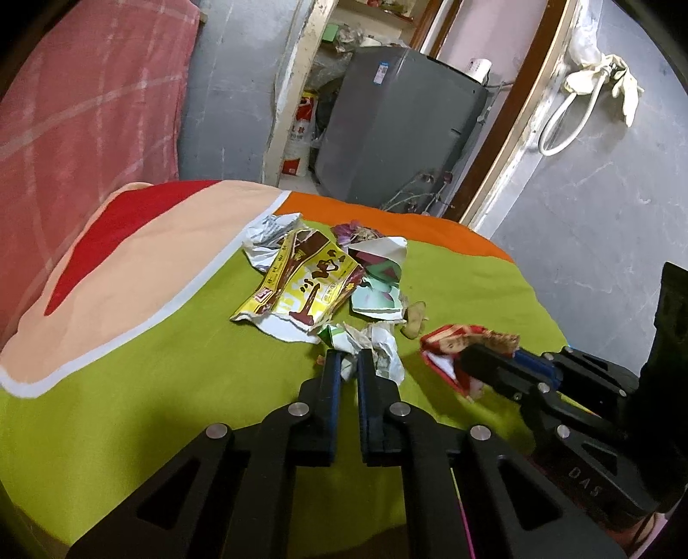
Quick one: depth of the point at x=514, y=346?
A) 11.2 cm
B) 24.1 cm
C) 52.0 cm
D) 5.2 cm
A

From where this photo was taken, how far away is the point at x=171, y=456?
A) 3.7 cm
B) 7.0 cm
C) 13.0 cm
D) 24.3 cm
B

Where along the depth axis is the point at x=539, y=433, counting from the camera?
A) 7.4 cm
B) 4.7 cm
A

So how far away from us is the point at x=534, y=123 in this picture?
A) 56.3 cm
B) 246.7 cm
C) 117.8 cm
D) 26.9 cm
A

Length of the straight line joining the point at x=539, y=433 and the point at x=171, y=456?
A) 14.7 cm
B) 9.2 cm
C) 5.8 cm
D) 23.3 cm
A

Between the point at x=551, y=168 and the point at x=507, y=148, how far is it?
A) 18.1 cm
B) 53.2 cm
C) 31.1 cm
A

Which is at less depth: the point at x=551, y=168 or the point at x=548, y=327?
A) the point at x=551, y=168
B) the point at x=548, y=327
B

